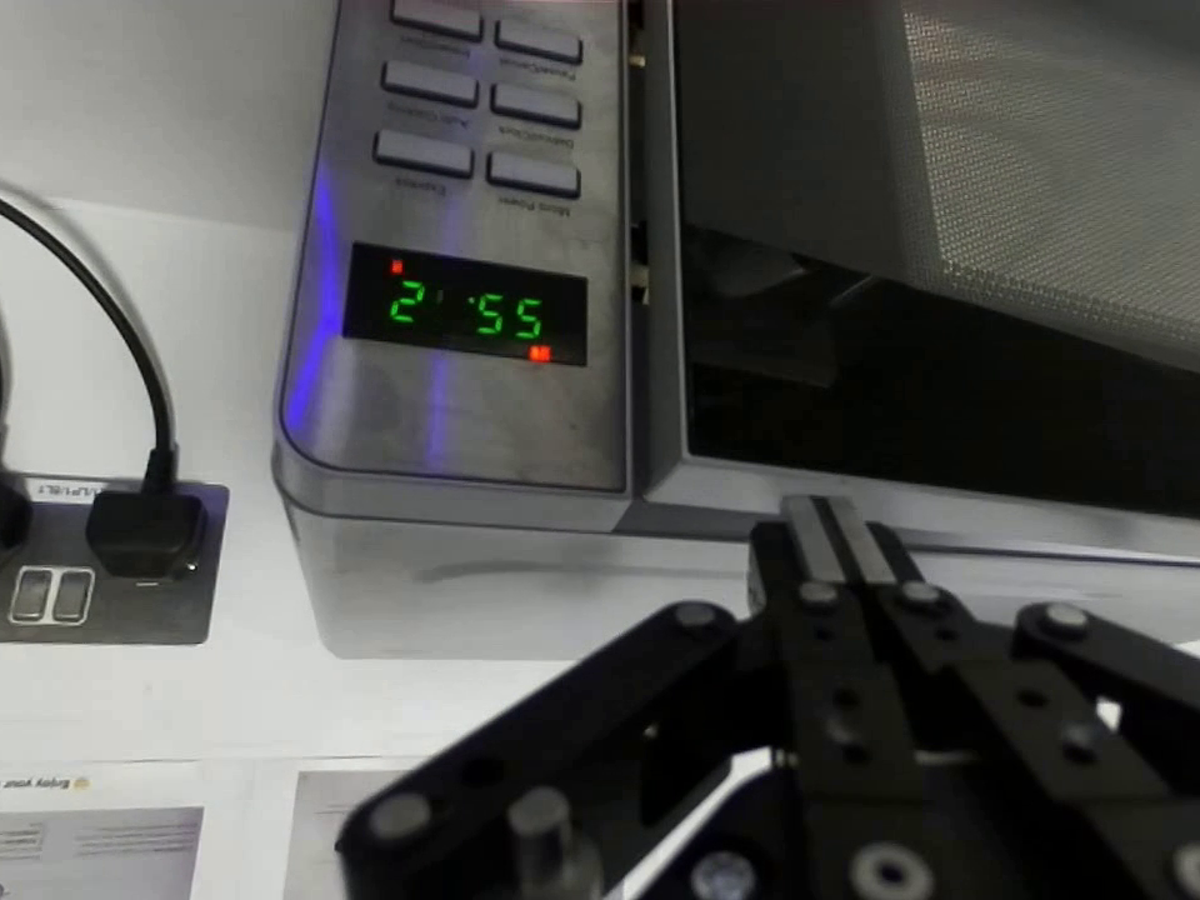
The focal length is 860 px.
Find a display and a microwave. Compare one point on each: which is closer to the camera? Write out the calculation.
Display: pixel (426, 301), depth ≈ 19.6 cm
Microwave: pixel (981, 264), depth ≈ 23.3 cm
Compare the depths: 19.6 < 23.3
Closer: display
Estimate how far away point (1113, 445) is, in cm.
22.8
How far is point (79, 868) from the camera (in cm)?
39.4
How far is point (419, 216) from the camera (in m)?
0.20
